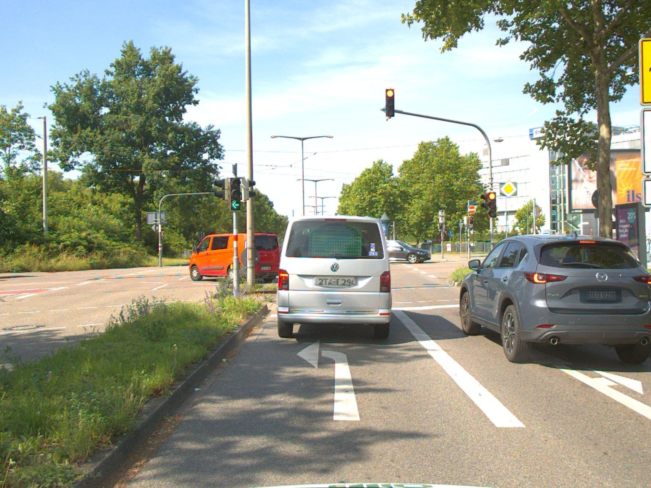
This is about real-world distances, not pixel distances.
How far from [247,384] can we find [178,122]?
68.3 m

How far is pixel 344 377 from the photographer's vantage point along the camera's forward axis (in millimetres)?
7499

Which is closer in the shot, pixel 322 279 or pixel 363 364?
pixel 363 364

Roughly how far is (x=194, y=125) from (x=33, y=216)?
83.3 feet

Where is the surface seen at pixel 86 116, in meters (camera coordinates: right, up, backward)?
(-23.97, 12.26, -66.67)

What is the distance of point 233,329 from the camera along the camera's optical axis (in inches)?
401

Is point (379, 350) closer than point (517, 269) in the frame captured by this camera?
No

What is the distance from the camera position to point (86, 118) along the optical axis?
66743 millimetres

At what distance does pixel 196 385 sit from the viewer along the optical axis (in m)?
6.94

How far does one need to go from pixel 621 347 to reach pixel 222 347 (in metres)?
5.50

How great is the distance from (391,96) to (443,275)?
37.0 feet

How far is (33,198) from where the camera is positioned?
55293mm

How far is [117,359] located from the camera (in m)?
7.14

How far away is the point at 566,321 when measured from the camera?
793 centimetres

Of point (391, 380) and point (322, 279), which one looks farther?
point (322, 279)

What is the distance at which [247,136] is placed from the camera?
20.1 metres

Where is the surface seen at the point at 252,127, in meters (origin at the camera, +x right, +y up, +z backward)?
(-2.24, 3.41, -20.15)

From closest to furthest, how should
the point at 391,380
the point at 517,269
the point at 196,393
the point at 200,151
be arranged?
the point at 196,393 < the point at 391,380 < the point at 517,269 < the point at 200,151

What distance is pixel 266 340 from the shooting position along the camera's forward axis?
10.4m

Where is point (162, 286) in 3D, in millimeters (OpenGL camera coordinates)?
(-6329, -1594, -25765)

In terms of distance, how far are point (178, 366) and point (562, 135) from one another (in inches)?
479

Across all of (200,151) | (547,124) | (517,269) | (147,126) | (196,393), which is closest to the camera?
(196,393)

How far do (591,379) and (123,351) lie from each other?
5478mm
